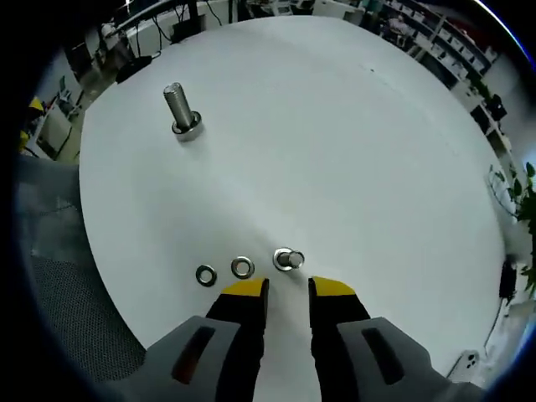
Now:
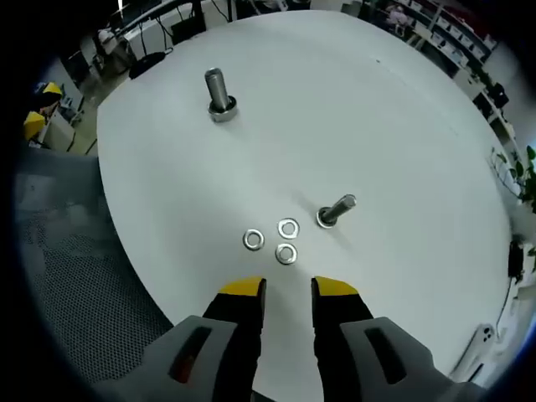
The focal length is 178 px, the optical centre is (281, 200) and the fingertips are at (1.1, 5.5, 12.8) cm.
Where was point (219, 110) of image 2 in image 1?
[182, 129]
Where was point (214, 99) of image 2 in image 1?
[177, 117]
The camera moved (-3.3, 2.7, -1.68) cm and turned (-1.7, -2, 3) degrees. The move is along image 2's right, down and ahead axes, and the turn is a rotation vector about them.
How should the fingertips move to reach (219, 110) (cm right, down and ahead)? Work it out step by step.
In image 1: (182, 129)
Lens distortion: too large to triangulate
Estimated depth ≈ 17.9 cm
Right of the camera ≈ -7.3 cm
Down from the camera ≈ -10.5 cm
From the fingertips = (right, down, depth) - fingertips = (-7.3, -10.5, 17.9) - (1.1, 5.5, 12.8) = (-8.4, -16.0, 5.1) cm
Between the fingers? no
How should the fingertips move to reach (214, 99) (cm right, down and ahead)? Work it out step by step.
In image 1: (177, 117)
Lens distortion: too large to triangulate
Estimated depth ≈ 16.6 cm
Right of the camera ≈ -7.5 cm
Down from the camera ≈ -11.4 cm
From the fingertips = (right, down, depth) - fingertips = (-7.5, -11.4, 16.6) - (1.1, 5.5, 12.8) = (-8.6, -16.9, 3.8) cm
Between the fingers? no
